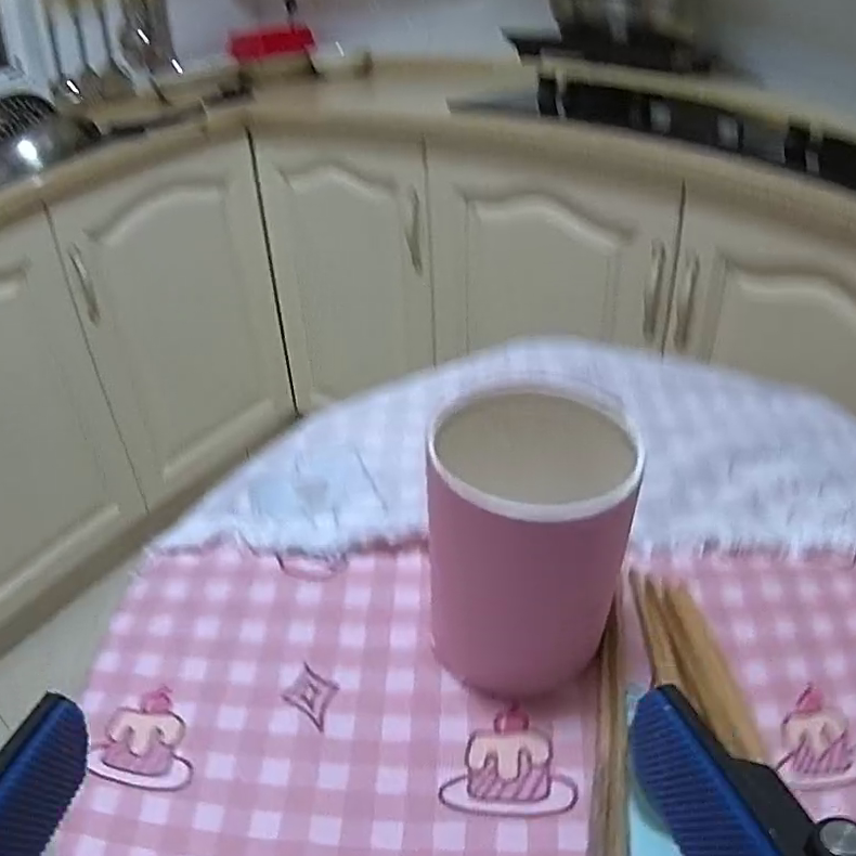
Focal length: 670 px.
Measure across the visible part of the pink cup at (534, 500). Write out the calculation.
True size ≈ 13.1 cm
Edges: (534, 388), (534, 698)
Apparent size = 698 − 388 = 310 px
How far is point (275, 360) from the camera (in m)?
1.454
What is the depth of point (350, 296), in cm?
121.8
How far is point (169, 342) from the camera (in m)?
1.209
